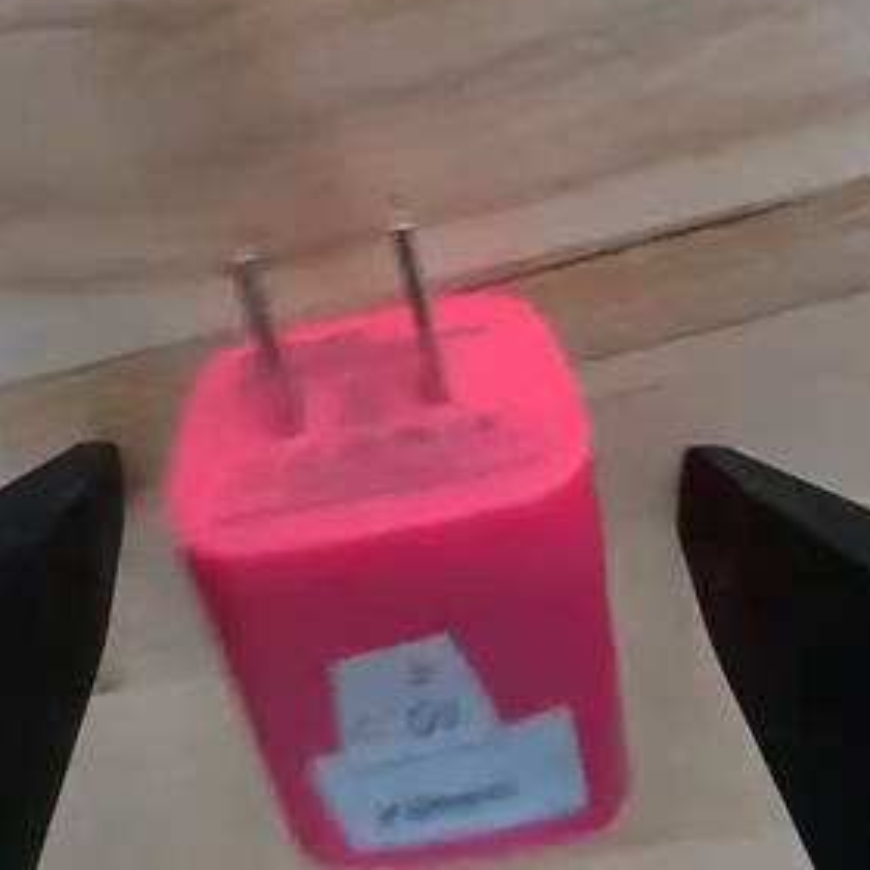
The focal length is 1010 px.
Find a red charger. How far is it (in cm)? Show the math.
Location: (396, 567)
Edges: (190, 575), (602, 516)
Span in the image = √((602 - 190)² + (575 - 516)²) = 416 px
Real span ≈ 3.1 cm
Distance from the camera = focal length · real span / span in the image = 1010 · 3.1 / 416 = 7.5 cm
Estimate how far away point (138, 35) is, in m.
0.091
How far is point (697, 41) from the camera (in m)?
0.089
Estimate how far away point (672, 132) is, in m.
0.093
